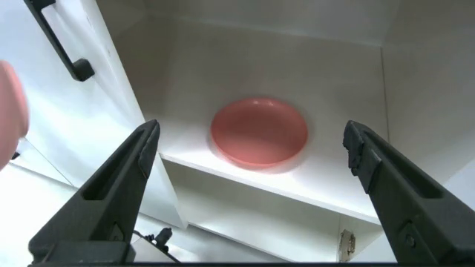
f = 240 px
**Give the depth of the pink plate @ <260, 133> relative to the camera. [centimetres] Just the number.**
40.5

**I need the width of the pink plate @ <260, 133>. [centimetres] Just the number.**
15.6

